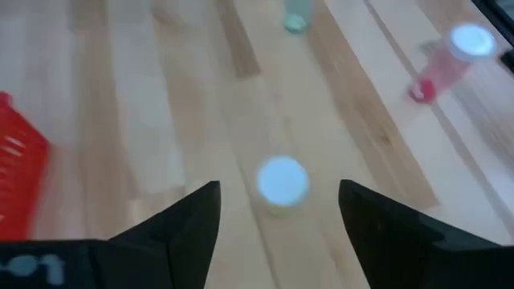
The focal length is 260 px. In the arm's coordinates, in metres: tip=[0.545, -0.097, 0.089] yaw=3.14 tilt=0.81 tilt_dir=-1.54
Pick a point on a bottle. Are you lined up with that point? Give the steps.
Bottle: pixel (468, 45)
Going straight down, the gripper lands at: (281, 206)
Error right in the picture: about 0.126 m
Error up in the picture: about 0.101 m
Picture right, in the arm's axes = (cos(yaw), sin(yaw)) = (cos(3.14), sin(3.14)) = (-1.000, 0.002)
Picture up, in the arm's axes = (-sin(yaw), cos(yaw)) = (-0.002, -1.000)
Move = error right * picture right + error up * picture up = 0.126 * (-1.000, 0.002) + 0.101 * (-0.002, -1.000) = (-0.126, -0.101) m
Goal = tip + move = (0.545, -0.097) + (-0.126, -0.101) = (0.419, -0.198) m
Distance to move = sqrt((-0.126)^2 + (-0.101)^2) = 0.161 m
Lined up (within 0.02 m)? 0.161 >= 0.02, so no
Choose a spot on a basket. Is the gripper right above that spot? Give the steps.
Basket: pixel (24, 144)
Going straight down, the gripper lands at: (281, 206)
Error right in the picture: about -0.180 m
Error up in the picture: about 0.054 m
Picture right, in the arm's axes = (cos(yaw), sin(yaw)) = (cos(3.14), sin(3.14)) = (-1.000, 0.002)
Picture up, in the arm's axes = (-sin(yaw), cos(yaw)) = (-0.002, -1.000)
Move = error right * picture right + error up * picture up = -0.180 * (-1.000, 0.002) + 0.054 * (-0.002, -1.000) = (0.180, -0.054) m
Goal = tip + move = (0.545, -0.097) + (0.180, -0.054) = (0.725, -0.151) m
Distance to move = sqrt(0.180^2 + (-0.054)^2) = 0.188 m
Lined up (within 0.02 m)? 0.188 >= 0.02, so no
